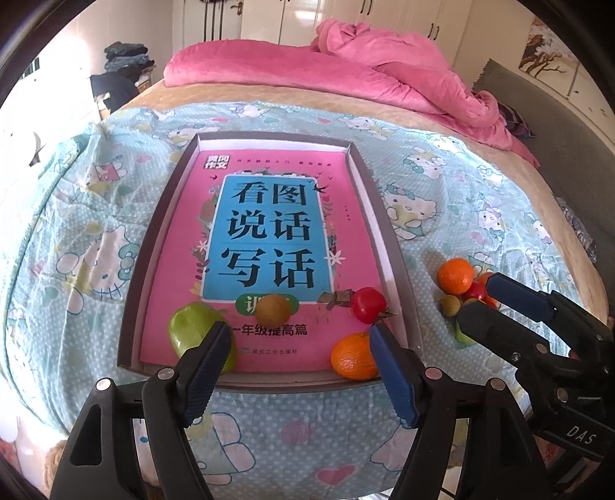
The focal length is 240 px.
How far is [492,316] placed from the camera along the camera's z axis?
0.272 feet

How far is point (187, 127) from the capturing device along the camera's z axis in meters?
0.335

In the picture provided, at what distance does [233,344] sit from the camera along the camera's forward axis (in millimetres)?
158

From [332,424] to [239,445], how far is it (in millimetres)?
71

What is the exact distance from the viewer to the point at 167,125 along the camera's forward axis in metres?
0.338

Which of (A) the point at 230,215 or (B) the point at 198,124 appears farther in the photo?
(B) the point at 198,124

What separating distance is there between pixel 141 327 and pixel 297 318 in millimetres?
129

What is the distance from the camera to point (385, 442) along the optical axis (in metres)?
0.143

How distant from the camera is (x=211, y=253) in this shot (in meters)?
0.205

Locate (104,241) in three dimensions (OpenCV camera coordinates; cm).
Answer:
(-21.9, -2.5, 19.3)

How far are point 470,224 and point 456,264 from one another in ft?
0.510

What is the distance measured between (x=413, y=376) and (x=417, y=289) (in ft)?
0.567

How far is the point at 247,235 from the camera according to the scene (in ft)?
0.724

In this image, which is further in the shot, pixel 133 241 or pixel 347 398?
pixel 133 241

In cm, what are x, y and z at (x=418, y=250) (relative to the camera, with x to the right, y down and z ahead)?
(13.5, -1.6, 25.6)

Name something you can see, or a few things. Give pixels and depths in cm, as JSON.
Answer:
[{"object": "kiwi", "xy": [273, 310], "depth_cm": 16.6}, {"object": "red tomato", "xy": [368, 305], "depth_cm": 17.8}, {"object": "green apple", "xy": [188, 331], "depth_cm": 13.1}, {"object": "orange", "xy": [351, 357], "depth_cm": 14.3}, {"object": "grey tray", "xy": [398, 276], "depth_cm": 19.8}]

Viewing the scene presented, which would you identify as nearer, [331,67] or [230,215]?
[230,215]

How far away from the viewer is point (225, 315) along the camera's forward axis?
0.583 ft
